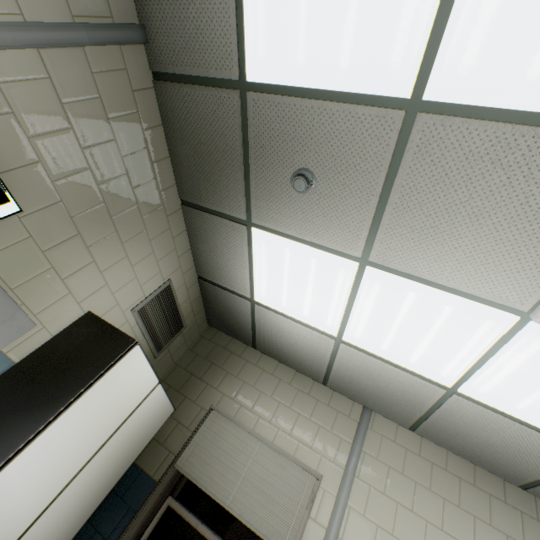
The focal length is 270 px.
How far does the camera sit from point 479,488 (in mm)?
2600

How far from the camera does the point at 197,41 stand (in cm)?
166

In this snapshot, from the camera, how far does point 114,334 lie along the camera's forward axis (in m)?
1.98

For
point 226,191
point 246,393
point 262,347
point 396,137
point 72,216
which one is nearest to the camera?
point 396,137

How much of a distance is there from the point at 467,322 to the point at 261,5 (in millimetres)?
2263

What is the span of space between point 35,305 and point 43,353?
34cm

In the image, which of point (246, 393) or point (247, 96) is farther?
point (246, 393)

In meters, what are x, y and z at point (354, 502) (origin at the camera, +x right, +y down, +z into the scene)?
(0.79, 2.16, 2.51)

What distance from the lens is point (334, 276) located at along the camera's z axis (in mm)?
2205

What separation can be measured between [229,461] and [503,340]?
8.47ft

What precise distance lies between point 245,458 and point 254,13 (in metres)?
3.49

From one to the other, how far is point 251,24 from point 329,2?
44cm

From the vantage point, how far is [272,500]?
2.47 metres

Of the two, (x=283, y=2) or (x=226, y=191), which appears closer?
(x=283, y=2)

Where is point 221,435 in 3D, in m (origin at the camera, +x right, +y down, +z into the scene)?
(-0.51, 1.75, 2.85)

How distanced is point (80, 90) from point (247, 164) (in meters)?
1.09

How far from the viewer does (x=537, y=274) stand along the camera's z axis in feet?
4.84

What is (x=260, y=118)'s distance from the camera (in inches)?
68.6

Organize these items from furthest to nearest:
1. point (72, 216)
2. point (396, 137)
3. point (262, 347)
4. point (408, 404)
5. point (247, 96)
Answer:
point (262, 347), point (408, 404), point (72, 216), point (247, 96), point (396, 137)

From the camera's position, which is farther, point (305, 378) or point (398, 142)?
point (305, 378)

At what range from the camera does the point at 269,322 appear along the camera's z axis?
3.10 metres

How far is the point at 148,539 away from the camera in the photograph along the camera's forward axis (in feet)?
7.88

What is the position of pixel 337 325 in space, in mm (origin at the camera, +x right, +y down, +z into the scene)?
(631, 520, 2541)
